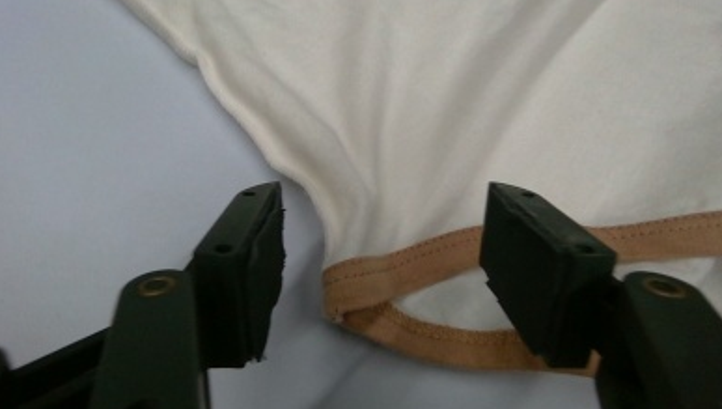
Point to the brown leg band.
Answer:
[407,292]

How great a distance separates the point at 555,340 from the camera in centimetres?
7.1

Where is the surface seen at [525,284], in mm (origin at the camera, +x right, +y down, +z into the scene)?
(32, 15, 78)

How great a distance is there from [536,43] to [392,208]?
0.093m

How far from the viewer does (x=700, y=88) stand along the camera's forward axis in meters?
0.157

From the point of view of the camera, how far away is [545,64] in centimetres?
15.6

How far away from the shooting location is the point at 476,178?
0.438 ft

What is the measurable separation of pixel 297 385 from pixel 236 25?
130 millimetres

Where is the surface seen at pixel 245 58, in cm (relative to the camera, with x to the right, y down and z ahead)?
(-4.2, -5.3, 14.8)

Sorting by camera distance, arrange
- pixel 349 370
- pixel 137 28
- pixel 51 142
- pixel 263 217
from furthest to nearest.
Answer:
pixel 137 28
pixel 51 142
pixel 349 370
pixel 263 217

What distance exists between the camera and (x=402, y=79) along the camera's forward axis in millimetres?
148

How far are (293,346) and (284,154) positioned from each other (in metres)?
0.060

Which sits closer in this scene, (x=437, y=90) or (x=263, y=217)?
(x=263, y=217)

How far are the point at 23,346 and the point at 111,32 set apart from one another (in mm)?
112

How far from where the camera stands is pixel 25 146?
0.129m

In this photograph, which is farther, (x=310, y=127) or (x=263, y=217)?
(x=310, y=127)

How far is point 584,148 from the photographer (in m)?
0.141

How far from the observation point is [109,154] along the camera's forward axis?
0.129 m
